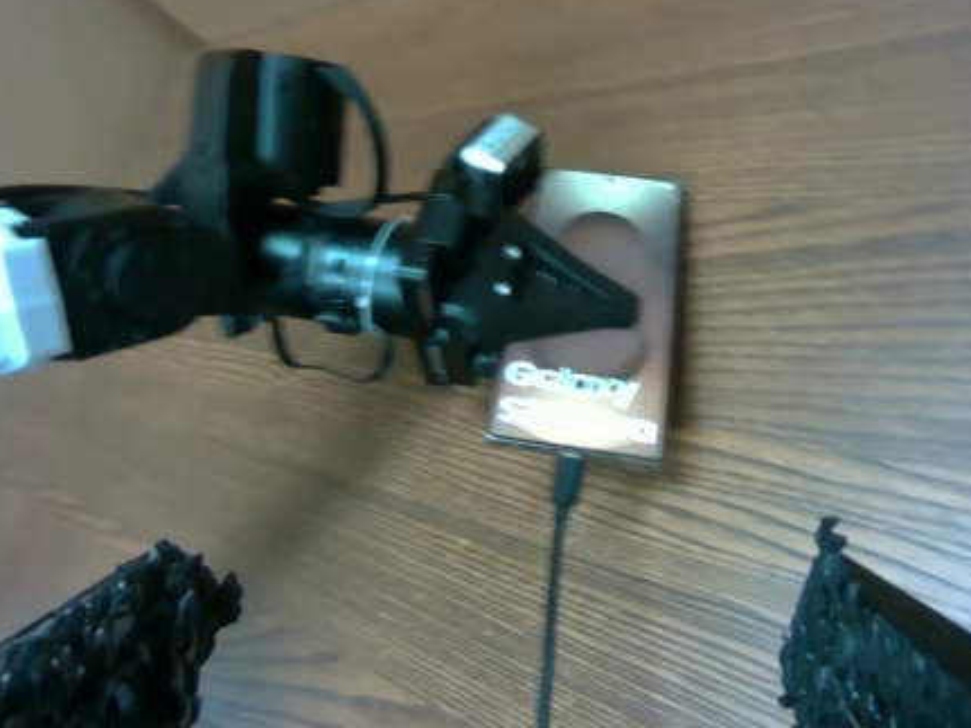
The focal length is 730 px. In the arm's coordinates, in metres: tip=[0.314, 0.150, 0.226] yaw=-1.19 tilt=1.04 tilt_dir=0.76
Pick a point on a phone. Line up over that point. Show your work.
Phone: pixel (580, 382)
Where the gripper would land: (852, 671)
Offset right in the image ≈ -0.084 m
Offset up in the image ≈ 0.120 m
Image right, in the arm's axes = (cos(yaw), sin(yaw)) = (cos(-1.19), sin(-1.19)) = (0.372, -0.928)
Image up, in the arm's axes = (-sin(yaw), cos(yaw)) = (0.928, 0.372)
Move = offset right × image right + offset up × image up = -0.084 × (0.372, -0.928) + 0.120 × (0.928, 0.372) = (0.080, 0.123) m
New position = tip + move = (0.314, 0.150) + (0.080, 0.123) = (0.394, 0.273) m
Distance to move = √(0.080² + 0.123²) = 0.147 m
Lined up already (within 0.02 m)? 0.147 ≥ 0.02, so no
